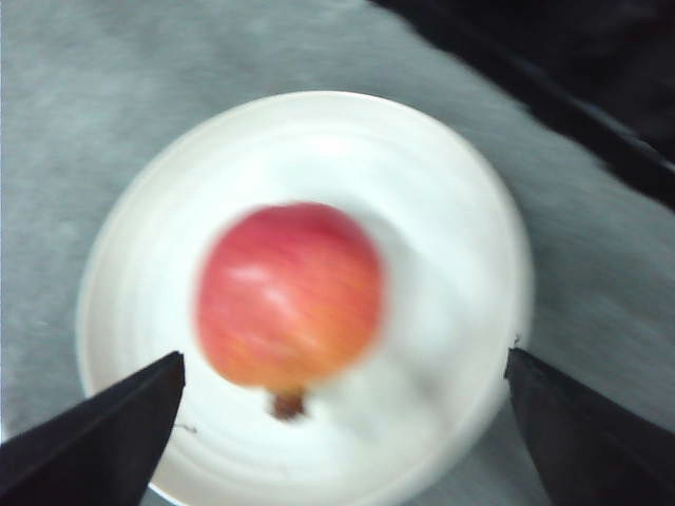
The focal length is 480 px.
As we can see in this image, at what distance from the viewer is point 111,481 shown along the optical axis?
9.0cm

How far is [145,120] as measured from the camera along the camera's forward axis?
28.9 centimetres

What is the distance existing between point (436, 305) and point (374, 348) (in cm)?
3.5

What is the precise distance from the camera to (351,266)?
189 millimetres

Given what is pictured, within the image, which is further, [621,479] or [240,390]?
[240,390]

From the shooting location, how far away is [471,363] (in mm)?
212

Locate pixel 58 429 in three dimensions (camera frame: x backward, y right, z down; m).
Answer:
(-0.085, -0.051, 0.032)

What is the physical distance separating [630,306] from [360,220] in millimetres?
128

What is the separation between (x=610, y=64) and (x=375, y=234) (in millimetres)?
135

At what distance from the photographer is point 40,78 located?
0.316 metres

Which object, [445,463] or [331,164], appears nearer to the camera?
[445,463]

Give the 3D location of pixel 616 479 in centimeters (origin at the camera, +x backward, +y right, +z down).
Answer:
(-8.2, 4.6, 3.9)

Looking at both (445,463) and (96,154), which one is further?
(96,154)

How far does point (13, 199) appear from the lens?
288 millimetres

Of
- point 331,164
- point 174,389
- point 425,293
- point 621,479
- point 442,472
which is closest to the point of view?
point 621,479

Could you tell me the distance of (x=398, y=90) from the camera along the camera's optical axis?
0.264m

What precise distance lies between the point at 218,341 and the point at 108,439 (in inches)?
3.80

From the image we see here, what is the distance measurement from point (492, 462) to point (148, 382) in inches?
5.98

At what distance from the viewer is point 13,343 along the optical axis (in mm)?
256

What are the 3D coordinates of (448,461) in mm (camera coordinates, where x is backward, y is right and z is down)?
(-202, 43, 88)

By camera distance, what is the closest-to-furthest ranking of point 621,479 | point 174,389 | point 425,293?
point 621,479 < point 174,389 < point 425,293

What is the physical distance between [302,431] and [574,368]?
0.122m

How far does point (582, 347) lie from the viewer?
20.7 centimetres
